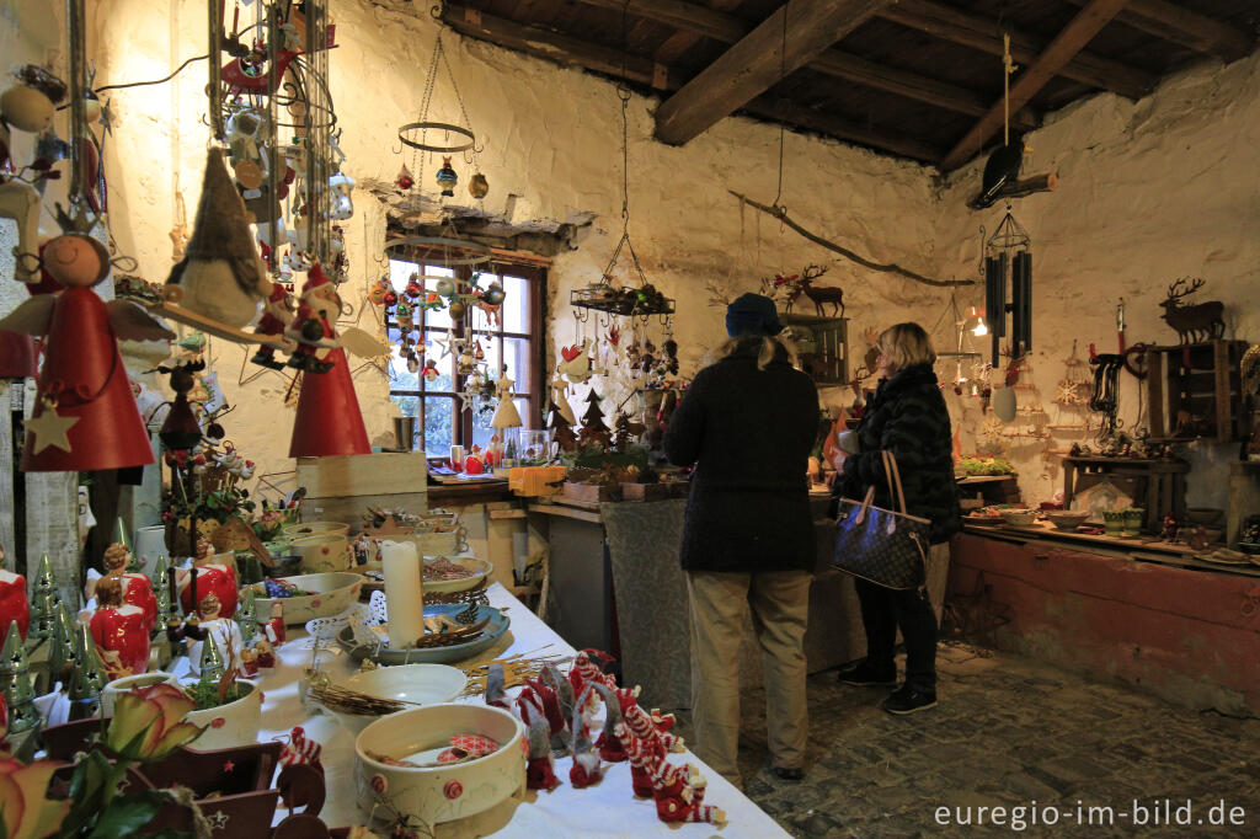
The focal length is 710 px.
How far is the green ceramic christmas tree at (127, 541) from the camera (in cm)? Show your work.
Endpoints: (117, 518), (140, 569)
Physical size ≈ 10.3 cm
Size in the image = √((140 - 117)² + (569 - 518)²) = 56 px
Depth = focal length · physical size / size in the image = 710 · 10.3 / 56 = 130.6 cm
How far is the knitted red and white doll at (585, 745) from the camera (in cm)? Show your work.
Endpoints: (587, 686), (587, 788)
Physical size ≈ 13.9 cm
Size in the image = 788 - 686 = 102 px
Depth = focal length · physical size / size in the image = 710 · 13.9 / 102 = 96.8 cm
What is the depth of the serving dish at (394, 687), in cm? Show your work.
Endpoints: (325, 713), (460, 668)
Physical size ≈ 22.5 cm
Size in the image = √((460 - 325)² + (713 - 668)²) = 142 px
Depth = focal length · physical size / size in the image = 710 · 22.5 / 142 = 112.5 cm
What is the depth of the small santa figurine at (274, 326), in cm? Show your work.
Endpoints: (279, 283), (267, 368)
Physical size ≈ 9.5 cm
Size in the image = √((279 - 267)² + (368 - 283)²) = 86 px
Depth = focal length · physical size / size in the image = 710 · 9.5 / 86 = 78.4 cm
